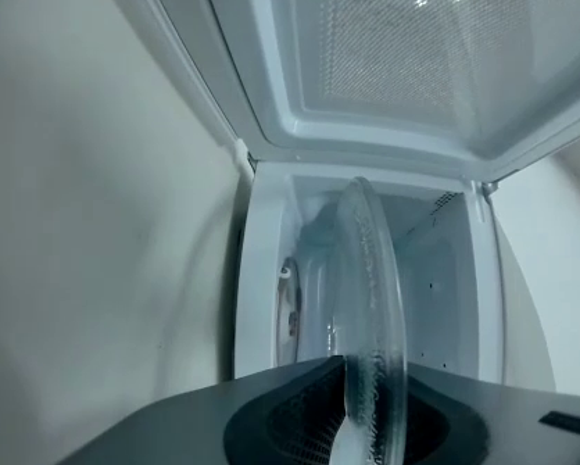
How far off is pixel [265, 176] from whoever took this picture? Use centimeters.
18.8 cm.
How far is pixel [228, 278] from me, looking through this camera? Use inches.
About 7.5 in.
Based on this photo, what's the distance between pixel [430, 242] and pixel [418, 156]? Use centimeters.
Somewhere around 14.3 cm.
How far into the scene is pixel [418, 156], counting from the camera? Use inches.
Somewhere near 5.8 in.
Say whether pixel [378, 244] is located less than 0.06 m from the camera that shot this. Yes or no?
no
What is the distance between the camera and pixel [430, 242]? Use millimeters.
Roughly 235 mm.
